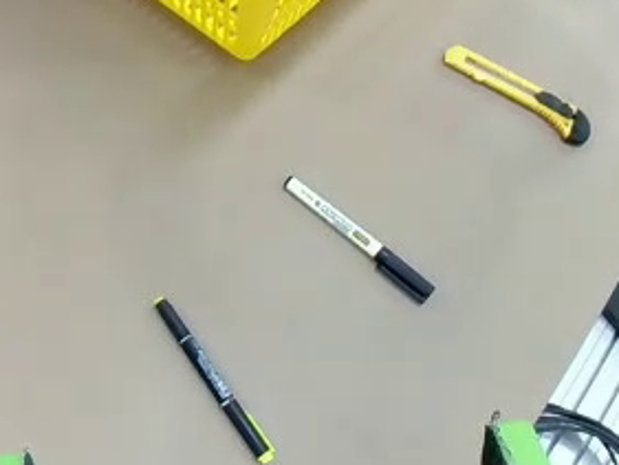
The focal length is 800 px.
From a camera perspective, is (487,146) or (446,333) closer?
(446,333)

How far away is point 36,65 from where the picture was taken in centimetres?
60.6

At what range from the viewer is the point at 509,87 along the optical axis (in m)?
0.684

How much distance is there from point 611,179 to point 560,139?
58 millimetres

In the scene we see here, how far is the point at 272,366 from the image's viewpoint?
21.43 inches

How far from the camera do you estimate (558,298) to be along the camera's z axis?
61.4 centimetres

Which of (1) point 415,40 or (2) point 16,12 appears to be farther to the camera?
(1) point 415,40

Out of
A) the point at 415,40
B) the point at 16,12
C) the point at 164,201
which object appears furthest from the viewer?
the point at 415,40

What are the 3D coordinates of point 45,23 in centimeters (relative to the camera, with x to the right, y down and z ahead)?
(-21.9, -17.6, 62.5)

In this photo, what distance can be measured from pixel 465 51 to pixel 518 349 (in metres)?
0.267

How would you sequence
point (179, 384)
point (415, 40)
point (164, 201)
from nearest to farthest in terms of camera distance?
point (179, 384), point (164, 201), point (415, 40)

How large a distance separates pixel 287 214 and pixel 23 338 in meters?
0.213

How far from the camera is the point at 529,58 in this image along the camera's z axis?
71.5 centimetres

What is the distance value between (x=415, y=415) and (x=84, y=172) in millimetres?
299

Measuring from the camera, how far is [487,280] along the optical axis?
608 mm

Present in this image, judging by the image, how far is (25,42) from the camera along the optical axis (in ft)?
2.011

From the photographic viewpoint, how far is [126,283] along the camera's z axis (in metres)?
0.548

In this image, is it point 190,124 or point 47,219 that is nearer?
point 47,219

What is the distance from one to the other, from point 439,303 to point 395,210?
0.080 meters

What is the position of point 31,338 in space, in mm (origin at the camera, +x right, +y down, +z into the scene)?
(-188, 73, 517)

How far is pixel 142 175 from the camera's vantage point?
585 millimetres

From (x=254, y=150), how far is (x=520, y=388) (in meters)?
0.272

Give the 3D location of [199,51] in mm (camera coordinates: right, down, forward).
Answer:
(-89, -149, 642)
